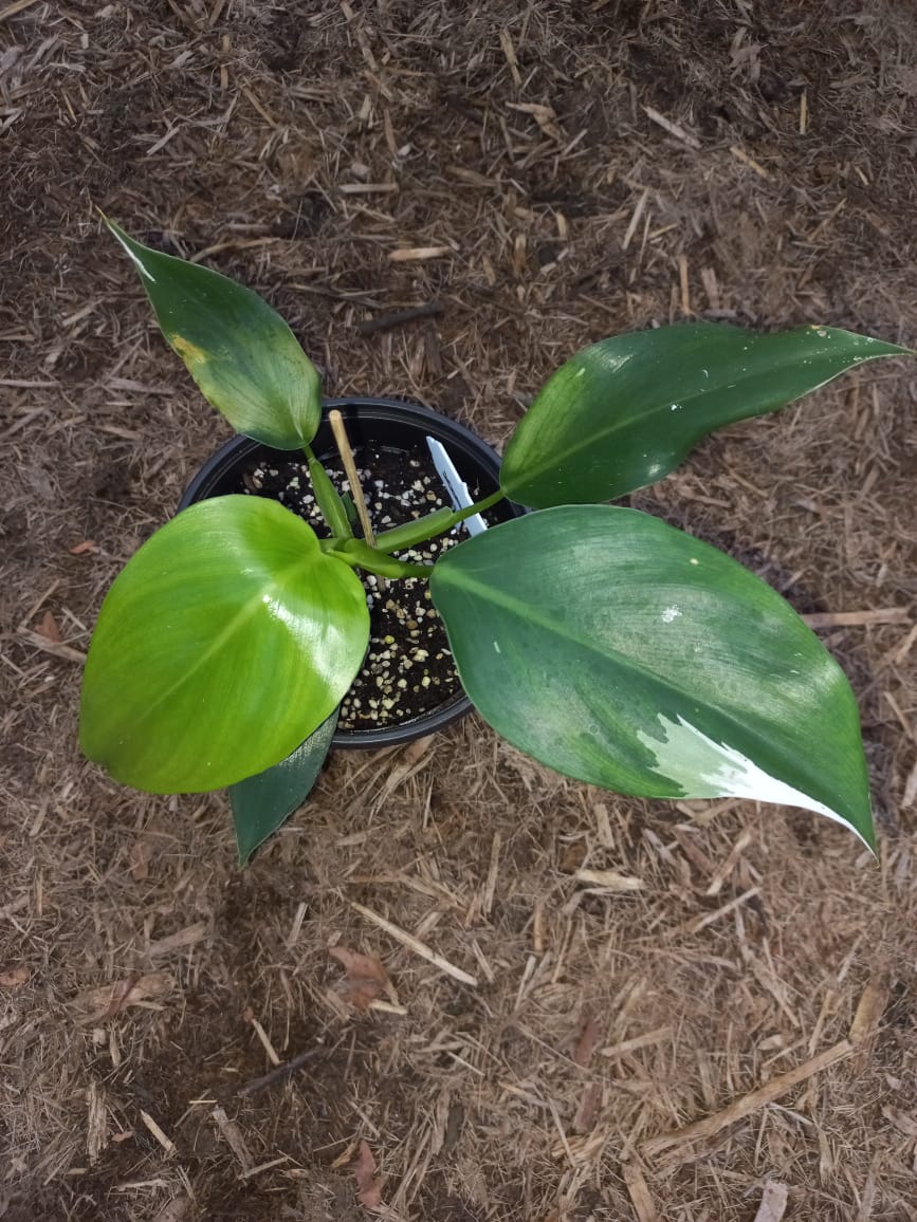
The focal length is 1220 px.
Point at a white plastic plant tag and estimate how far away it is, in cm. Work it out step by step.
Pixel: (454, 485)
Opposite edges: (429, 438), (479, 533)
Size in pixels = sqrt((479 - 429)^2 + (533 - 438)^2) = 107 px
Actual size ≈ 4.9 cm
Distance from the camera = focal length * actual size / size in pixels = 1220 * 4.9 / 107 = 55.9 cm
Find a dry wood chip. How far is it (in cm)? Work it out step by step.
Pixel: (751, 1102)
Opposite edges: (645, 1152), (851, 1048)
Size in pixels = sqrt((851 - 645)^2 + (1152 - 1048)^2) = 231 px
Actual size ≈ 12.1 cm
Distance from the camera = focal length * actual size / size in pixels = 1220 * 12.1 / 231 = 63.9 cm
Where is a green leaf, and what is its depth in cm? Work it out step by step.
Pixel: (650, 663)
Opposite edges: (438, 563), (863, 769)
Size in pixels = sqrt((863 - 438)^2 + (769 - 563)^2) = 472 px
Actual size ≈ 16.3 cm
Distance from the camera = focal length * actual size / size in pixels = 1220 * 16.3 / 472 = 42.1 cm
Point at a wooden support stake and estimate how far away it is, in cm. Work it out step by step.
Pixel: (351, 473)
Opposite edges: (334, 409), (373, 547)
Size in pixels = sqrt((373 - 334)^2 + (547 - 409)^2) = 143 px
Actual size ≈ 5.3 cm
Distance from the camera = focal length * actual size / size in pixels = 1220 * 5.3 / 143 = 45.2 cm
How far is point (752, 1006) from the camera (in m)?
0.650
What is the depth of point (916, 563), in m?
0.685
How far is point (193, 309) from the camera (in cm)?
47.7
